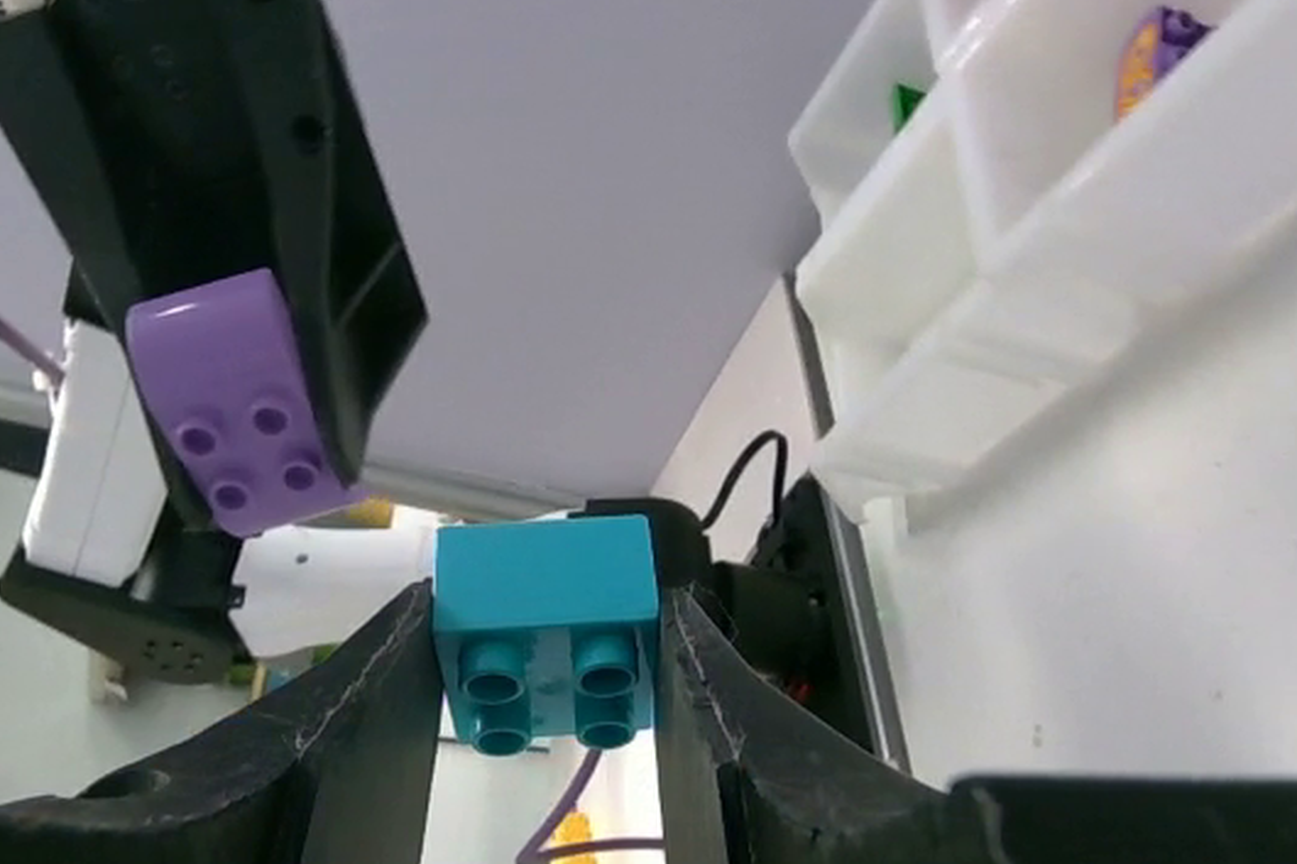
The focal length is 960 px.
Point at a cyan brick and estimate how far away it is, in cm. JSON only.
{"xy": [546, 627], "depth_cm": 13.3}
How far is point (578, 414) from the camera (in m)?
0.854
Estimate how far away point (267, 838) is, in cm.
6.6
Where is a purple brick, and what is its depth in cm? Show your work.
Location: (243, 429)
Edge pixels: (190, 289), (277, 523)
Span in the image = sqrt((277 - 190)^2 + (523 - 289)^2) = 250 px
Real span ≈ 5.5 cm
Distance from the camera = focal length * real span / span in the image = 960 * 5.5 / 250 = 21.1 cm
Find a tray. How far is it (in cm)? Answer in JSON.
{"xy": [1058, 223], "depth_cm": 32.4}
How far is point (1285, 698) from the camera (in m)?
0.289
